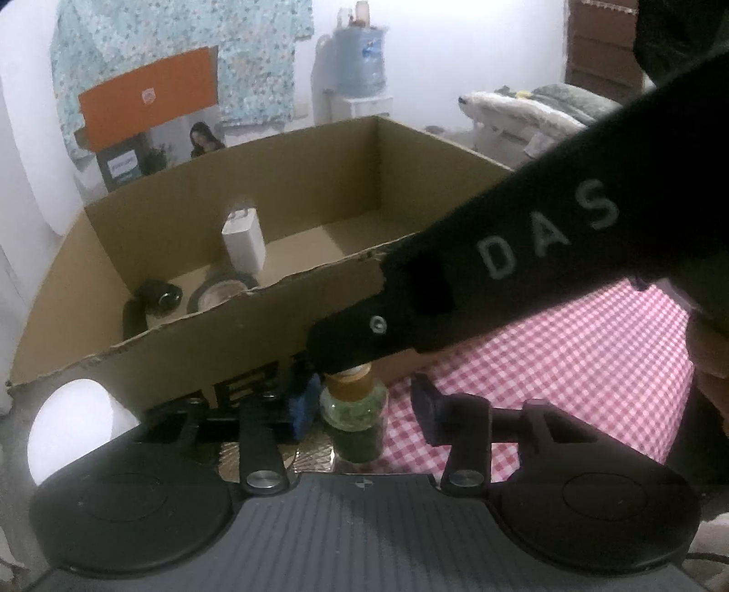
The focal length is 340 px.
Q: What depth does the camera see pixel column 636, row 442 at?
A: 15.8 cm
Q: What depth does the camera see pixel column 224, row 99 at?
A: 135.2 cm
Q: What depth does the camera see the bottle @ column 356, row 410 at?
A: 11.4 cm
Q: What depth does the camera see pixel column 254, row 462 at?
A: 6.6 cm
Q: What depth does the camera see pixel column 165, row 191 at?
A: 24.9 cm
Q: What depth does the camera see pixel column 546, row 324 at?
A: 24.2 cm
